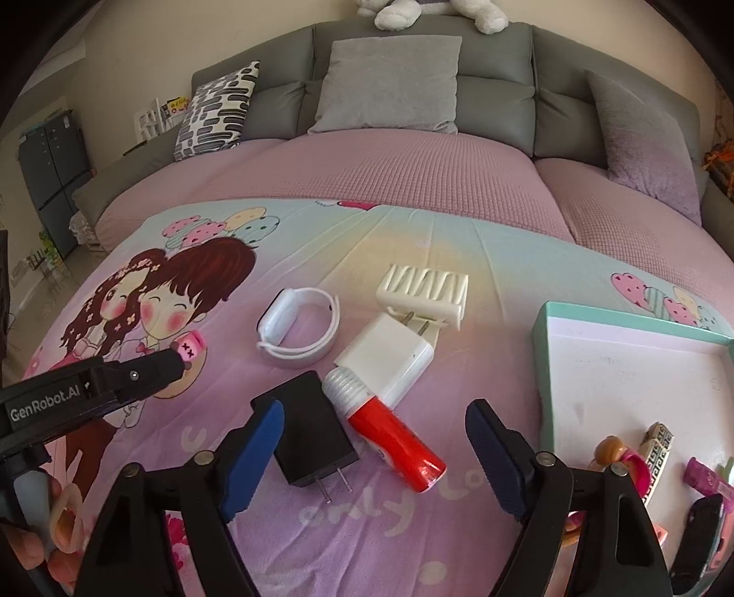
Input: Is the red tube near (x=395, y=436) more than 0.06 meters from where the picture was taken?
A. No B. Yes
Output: B. Yes
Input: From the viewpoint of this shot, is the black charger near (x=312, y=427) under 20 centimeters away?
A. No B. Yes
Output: B. Yes
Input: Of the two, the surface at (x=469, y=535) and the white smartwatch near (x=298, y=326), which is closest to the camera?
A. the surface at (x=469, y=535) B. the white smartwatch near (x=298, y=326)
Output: A. the surface at (x=469, y=535)
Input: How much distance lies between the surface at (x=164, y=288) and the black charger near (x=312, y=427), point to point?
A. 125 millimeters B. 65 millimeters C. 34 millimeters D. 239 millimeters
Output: D. 239 millimeters
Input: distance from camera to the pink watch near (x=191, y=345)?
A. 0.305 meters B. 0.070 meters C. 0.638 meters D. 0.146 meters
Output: D. 0.146 meters
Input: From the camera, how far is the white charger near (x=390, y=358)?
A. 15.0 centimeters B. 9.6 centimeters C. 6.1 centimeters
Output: A. 15.0 centimeters
